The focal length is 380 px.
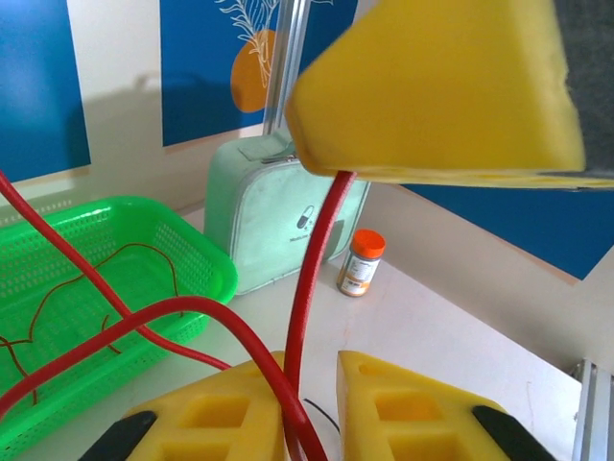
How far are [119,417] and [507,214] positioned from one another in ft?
2.061

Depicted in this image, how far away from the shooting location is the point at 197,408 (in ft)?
0.227

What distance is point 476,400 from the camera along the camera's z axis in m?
0.066

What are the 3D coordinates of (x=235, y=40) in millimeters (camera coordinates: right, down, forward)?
(-128, -335, 665)

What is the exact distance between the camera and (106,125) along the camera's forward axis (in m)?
0.559

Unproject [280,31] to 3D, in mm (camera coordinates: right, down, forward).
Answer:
(-53, -386, 729)

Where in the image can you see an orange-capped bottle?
(362, 261)

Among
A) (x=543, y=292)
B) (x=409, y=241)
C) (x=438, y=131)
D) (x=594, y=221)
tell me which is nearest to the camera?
(x=438, y=131)

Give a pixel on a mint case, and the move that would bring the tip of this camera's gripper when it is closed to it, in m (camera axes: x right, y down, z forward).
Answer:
(278, 211), offset (-0.041, -0.060, 0.427)

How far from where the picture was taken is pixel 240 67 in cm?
70.7

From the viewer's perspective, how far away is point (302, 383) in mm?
492

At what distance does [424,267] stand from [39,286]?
0.651 meters

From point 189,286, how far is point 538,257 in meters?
0.562

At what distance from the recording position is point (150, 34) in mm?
541

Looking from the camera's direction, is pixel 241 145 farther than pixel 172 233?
No

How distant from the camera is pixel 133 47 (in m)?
0.533

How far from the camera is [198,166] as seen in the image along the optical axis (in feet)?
2.462

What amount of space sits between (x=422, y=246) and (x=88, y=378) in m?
0.597

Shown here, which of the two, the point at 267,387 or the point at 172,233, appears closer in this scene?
the point at 267,387
